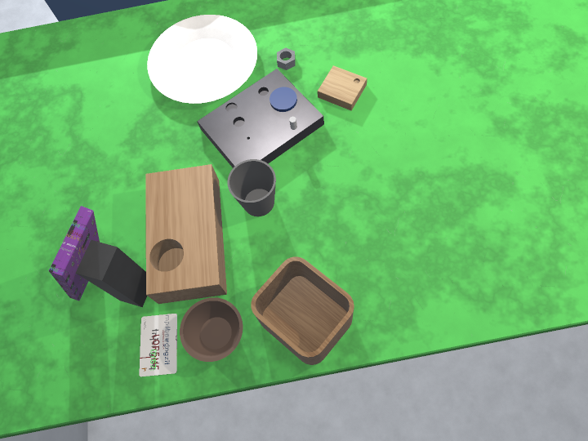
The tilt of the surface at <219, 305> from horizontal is 63°.
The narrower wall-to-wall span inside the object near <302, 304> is 89mm.
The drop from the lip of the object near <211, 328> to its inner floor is 30mm.
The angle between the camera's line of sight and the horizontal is 67°.
